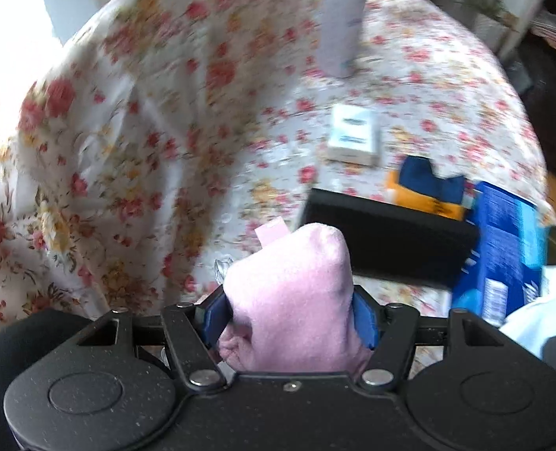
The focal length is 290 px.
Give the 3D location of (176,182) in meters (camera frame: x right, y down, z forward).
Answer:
(-0.086, -0.036, 0.236)

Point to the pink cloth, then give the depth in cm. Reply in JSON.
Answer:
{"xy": [294, 300], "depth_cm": 11.6}

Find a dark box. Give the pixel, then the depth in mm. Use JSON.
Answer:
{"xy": [388, 237], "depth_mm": 232}

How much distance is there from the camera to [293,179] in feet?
1.011

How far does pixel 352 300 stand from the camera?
120mm

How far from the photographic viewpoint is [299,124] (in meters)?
0.343

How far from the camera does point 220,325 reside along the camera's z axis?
0.108 meters

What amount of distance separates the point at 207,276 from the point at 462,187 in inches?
10.12

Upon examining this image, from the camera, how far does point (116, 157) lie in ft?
0.615

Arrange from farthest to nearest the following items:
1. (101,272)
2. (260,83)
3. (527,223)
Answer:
(260,83) → (527,223) → (101,272)

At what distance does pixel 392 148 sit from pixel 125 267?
313 mm

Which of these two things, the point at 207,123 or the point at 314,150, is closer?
the point at 207,123

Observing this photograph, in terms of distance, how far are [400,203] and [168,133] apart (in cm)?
22.0

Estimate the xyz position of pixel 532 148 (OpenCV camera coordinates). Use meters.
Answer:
(0.442, -0.135, 0.353)

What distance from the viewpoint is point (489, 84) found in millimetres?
383

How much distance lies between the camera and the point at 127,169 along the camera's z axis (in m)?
0.197

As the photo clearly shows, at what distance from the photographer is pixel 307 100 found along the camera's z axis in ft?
1.187

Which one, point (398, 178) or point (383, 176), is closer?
point (398, 178)

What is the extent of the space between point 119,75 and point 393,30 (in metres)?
0.480
